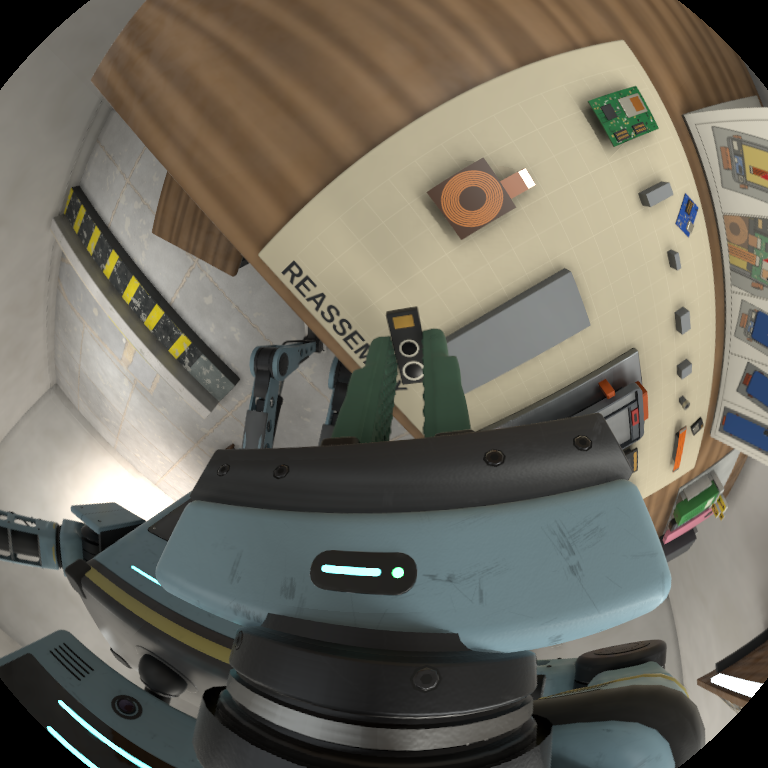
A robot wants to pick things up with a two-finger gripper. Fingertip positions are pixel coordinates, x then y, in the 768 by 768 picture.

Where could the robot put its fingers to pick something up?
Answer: [[597, 81], [637, 152]]

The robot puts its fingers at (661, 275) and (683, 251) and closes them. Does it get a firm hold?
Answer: Yes

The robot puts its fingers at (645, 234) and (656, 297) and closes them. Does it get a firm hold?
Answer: No

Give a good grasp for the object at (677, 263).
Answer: [[660, 265], [681, 252]]

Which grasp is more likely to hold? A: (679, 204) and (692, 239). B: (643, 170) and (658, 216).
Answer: B

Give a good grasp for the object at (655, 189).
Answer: [[645, 172], [659, 213]]

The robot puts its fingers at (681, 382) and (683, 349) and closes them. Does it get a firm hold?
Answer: Yes

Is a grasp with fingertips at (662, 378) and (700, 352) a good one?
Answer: Yes

